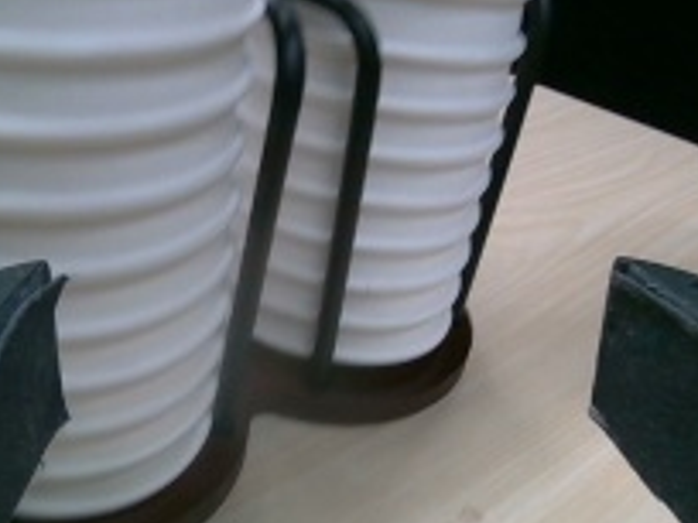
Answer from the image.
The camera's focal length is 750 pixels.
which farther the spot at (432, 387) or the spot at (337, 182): the spot at (432, 387)
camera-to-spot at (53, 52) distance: 11 centimeters
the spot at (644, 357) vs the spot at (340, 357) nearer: the spot at (644, 357)
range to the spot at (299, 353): 24 centimeters
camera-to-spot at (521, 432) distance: 25 centimeters
